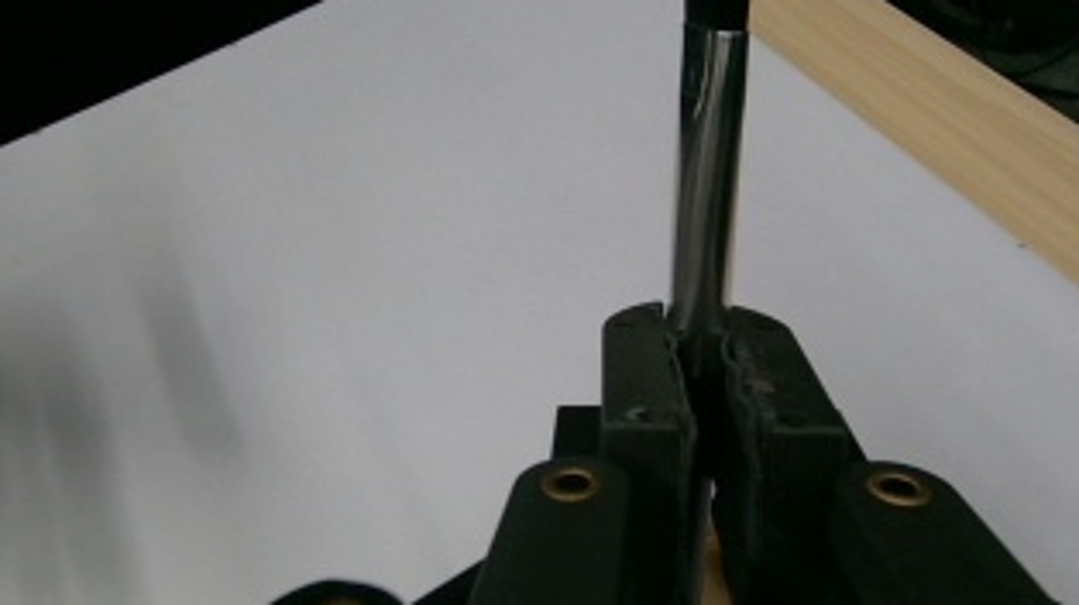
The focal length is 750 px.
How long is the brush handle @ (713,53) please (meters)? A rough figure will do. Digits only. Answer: 0.04
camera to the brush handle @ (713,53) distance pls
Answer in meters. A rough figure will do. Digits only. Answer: 0.08
